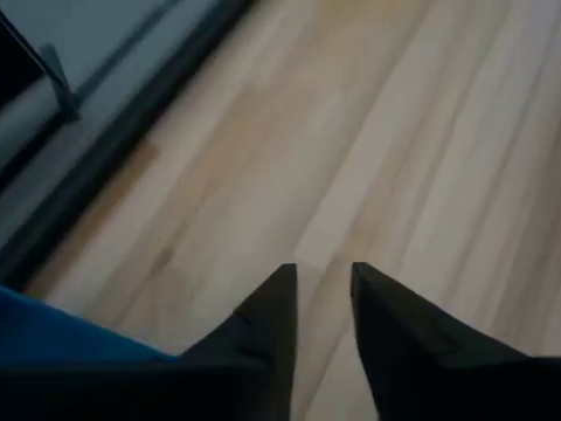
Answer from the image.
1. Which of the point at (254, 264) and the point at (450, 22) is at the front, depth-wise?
I'd say the point at (254, 264).
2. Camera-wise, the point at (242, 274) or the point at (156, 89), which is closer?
The point at (242, 274), it seems.
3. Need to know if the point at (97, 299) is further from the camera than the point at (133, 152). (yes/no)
no
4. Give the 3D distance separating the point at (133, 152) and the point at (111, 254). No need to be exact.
I get 7 cm.
